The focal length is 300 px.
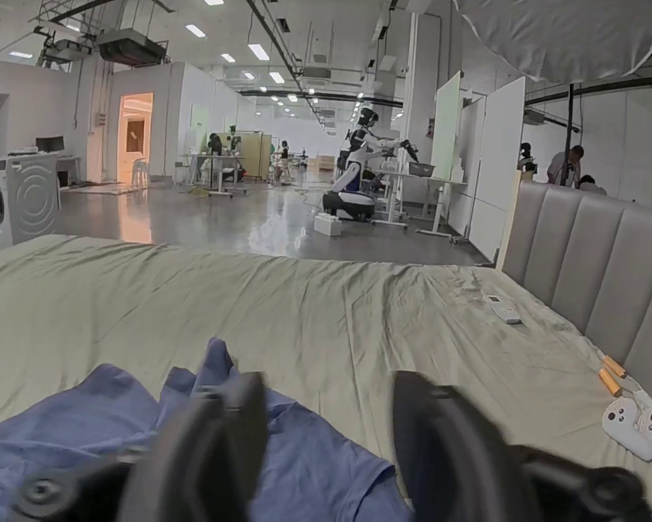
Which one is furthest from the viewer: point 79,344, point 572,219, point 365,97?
point 365,97

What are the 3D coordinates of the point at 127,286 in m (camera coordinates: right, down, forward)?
(-0.516, 0.072, 0.686)

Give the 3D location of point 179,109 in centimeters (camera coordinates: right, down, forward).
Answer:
(-338.0, -343.1, 590.5)

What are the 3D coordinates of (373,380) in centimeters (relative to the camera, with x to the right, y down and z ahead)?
(7.8, 19.8, 47.7)

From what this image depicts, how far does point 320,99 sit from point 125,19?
5.283m

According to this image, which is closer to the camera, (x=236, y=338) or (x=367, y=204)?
(x=236, y=338)

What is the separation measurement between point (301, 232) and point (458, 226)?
203.9 cm

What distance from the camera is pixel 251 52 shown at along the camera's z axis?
20.962 ft

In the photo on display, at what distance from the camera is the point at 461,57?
482.8 cm

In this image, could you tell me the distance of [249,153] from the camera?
721.9 centimetres

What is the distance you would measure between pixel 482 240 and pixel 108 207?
5.315 m

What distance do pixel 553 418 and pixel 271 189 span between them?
6428mm

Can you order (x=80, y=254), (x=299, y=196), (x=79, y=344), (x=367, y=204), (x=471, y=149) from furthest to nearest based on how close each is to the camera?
1. (x=299, y=196)
2. (x=367, y=204)
3. (x=471, y=149)
4. (x=80, y=254)
5. (x=79, y=344)

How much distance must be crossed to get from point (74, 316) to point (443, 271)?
107.7cm

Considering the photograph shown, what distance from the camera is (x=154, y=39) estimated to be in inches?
200.67

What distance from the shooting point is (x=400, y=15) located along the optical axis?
198.26 inches

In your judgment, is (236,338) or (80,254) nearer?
(236,338)

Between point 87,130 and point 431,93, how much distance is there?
7.627 m

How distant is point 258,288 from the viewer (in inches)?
30.44

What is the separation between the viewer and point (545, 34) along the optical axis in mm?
688

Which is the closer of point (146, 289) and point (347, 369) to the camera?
point (347, 369)

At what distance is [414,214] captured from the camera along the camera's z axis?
16.220ft

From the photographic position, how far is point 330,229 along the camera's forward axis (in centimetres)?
323.0
